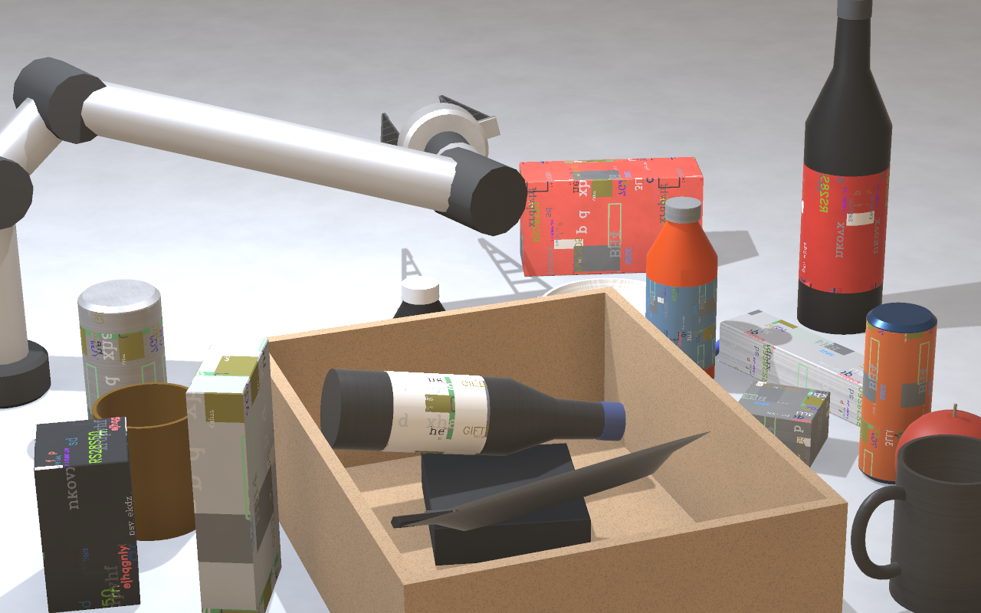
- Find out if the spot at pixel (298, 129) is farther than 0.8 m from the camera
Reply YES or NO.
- YES
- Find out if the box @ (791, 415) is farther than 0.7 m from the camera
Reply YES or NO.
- YES
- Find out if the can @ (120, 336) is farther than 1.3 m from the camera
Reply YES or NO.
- YES
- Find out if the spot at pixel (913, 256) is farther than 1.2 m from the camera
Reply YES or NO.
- YES
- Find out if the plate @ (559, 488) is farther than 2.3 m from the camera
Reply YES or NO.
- NO
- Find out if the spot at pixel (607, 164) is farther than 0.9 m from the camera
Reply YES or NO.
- YES
